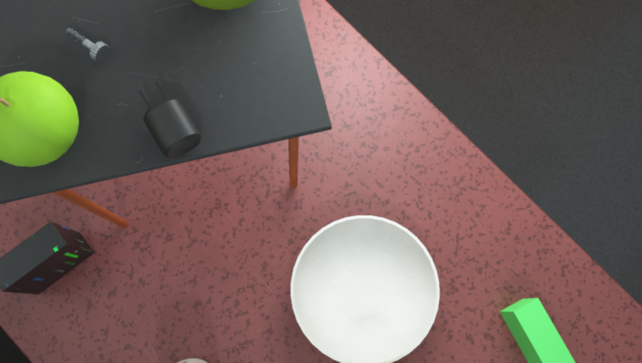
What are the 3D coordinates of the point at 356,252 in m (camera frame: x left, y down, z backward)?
(-0.040, 0.080, -0.686)

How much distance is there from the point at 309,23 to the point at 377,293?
337 mm

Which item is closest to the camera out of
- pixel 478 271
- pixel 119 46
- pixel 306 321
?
pixel 119 46

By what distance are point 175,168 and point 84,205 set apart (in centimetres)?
16.7

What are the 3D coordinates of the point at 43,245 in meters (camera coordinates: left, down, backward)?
(0.271, 0.063, -0.593)

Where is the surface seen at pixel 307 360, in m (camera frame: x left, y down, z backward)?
(0.014, 0.196, -0.664)

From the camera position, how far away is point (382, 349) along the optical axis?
2.119 feet

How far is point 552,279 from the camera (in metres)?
0.69

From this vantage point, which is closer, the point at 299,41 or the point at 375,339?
the point at 299,41

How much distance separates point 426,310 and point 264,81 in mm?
331

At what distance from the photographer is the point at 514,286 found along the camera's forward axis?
2.267 feet

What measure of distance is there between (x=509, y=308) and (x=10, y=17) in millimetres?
559

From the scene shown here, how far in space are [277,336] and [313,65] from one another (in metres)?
0.34

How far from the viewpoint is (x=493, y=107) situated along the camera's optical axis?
1.59 m

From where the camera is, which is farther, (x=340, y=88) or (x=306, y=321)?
(x=340, y=88)

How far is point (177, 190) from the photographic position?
697mm

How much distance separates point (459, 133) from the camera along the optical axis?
28.61 inches

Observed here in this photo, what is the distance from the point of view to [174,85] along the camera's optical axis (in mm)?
445

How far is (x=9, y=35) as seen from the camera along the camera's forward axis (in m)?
0.45

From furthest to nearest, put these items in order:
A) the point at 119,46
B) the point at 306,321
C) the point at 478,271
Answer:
the point at 478,271 > the point at 306,321 > the point at 119,46

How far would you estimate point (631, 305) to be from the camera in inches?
27.25

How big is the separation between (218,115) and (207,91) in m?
0.02

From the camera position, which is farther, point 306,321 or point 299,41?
point 306,321
